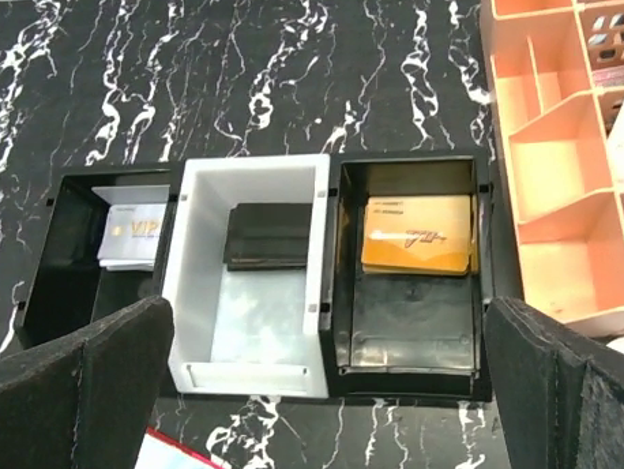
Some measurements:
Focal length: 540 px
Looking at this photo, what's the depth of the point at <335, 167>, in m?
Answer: 0.415 metres
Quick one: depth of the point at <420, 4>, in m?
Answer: 0.556 metres
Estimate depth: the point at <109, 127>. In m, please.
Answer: 0.589 metres
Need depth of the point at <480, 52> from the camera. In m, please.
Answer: 0.517 metres
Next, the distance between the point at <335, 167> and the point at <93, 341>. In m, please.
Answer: 0.322 metres
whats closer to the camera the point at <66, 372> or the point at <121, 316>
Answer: the point at <66, 372>
